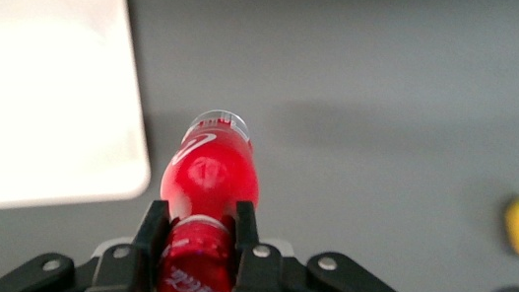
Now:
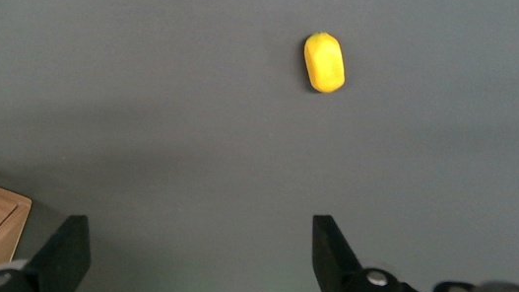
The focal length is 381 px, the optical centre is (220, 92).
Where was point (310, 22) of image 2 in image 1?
[518, 184]
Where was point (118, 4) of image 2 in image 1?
[304, 170]
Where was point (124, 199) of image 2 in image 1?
out of view
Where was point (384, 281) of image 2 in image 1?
on the gripper
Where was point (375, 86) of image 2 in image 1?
out of view
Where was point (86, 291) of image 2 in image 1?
out of view
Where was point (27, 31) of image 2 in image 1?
hidden
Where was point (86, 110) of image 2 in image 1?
hidden
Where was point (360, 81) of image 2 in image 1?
out of view
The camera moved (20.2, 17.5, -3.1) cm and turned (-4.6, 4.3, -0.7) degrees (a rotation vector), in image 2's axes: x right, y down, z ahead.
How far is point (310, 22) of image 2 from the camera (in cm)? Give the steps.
Match in image 1: (518, 184)
Lens distortion: small
Without the rotation = (518, 184) rotated by (4.6, -4.3, 0.7) degrees = (469, 151)
Shift in x = 469 - 310 = 159 px
Pixels from centre = 469 - 220 = 249 px
Depth = (focal length × move right - pixels from centre × move ahead) / shift = (381 × 20.2 - 249 × (-3.1)) / 159 = (7696.2 - (-771.9)) / 159 = 8468.1 / 159 = 53.3 cm
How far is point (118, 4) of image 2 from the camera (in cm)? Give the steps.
Match in image 1: (304, 170)
Lens distortion: small
Without the rotation = (304, 170) rotated by (4.6, -4.3, 0.7) degrees = (273, 139)
Shift in x = 273 - 118 = 155 px
Pixels from centre = 273 - 220 = 53 px
Depth = (focal length × move right - pixels from centre × move ahead) / shift = (381 × 20.2 - 53 × (-3.1)) / 155 = (7696.2 - (-164.3)) / 155 = 7860.5 / 155 = 50.7 cm
